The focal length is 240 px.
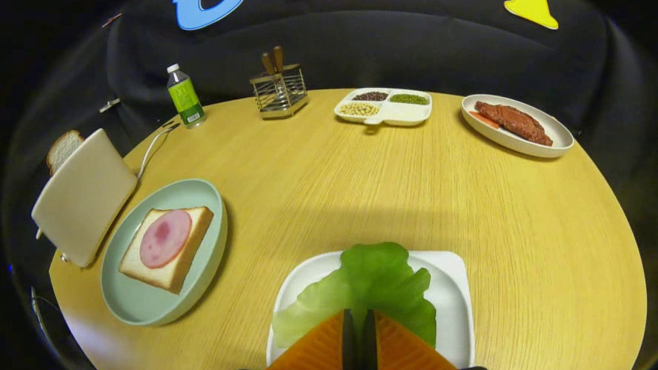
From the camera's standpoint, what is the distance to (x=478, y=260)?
158 millimetres

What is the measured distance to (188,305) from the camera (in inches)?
6.08

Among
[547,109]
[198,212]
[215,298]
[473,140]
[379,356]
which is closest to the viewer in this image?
[379,356]

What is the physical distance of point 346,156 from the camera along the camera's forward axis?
0.308 metres

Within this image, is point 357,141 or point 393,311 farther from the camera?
point 357,141

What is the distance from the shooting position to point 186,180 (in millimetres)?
277

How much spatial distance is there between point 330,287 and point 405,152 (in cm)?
21.8

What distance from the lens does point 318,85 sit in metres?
0.611

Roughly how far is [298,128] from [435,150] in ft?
0.750

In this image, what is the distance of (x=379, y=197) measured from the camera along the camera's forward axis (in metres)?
0.237

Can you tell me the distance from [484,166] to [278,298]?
0.273m

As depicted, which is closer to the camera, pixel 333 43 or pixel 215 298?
pixel 215 298

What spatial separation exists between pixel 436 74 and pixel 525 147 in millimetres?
356

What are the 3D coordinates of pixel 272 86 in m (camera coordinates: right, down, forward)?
(-0.118, -0.228, 0.445)

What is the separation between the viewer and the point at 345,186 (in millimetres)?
259

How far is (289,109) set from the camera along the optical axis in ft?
1.448

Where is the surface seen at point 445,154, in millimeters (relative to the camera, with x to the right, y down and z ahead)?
(146, -49, 282)

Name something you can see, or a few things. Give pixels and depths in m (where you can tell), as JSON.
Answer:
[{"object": "wire utensil holder", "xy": [280, 90]}, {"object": "leafy greens", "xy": [363, 286], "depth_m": 0.146}, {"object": "round wooden table", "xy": [340, 172], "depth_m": 0.281}, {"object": "white square tray", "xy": [456, 297], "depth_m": 0.133}, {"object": "white oval plate", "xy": [518, 136]}, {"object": "pale green plate", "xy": [137, 301]}]
